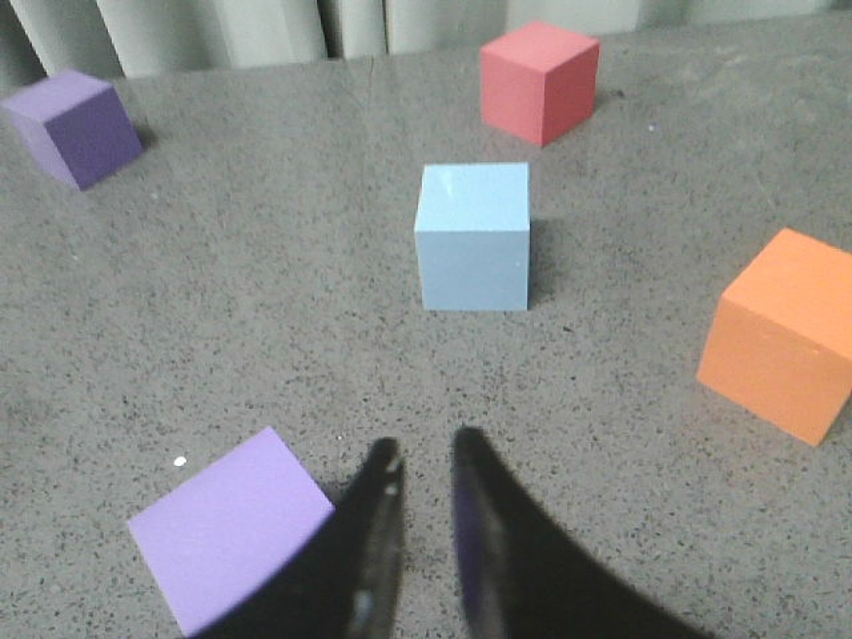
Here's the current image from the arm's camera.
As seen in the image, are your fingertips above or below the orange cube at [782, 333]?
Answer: below
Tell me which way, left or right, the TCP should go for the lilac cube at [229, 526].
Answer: left
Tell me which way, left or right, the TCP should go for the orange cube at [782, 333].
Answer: right
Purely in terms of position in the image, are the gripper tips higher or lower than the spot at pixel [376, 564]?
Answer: higher
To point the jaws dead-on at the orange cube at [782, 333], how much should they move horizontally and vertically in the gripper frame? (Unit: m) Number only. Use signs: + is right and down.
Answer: 0.15, 0.04
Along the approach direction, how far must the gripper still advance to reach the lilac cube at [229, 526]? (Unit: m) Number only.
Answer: 0.09
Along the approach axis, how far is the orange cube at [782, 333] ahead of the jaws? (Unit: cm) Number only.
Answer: 16
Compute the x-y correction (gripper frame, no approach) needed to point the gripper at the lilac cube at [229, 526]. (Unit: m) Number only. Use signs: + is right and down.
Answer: -0.07, 0.09
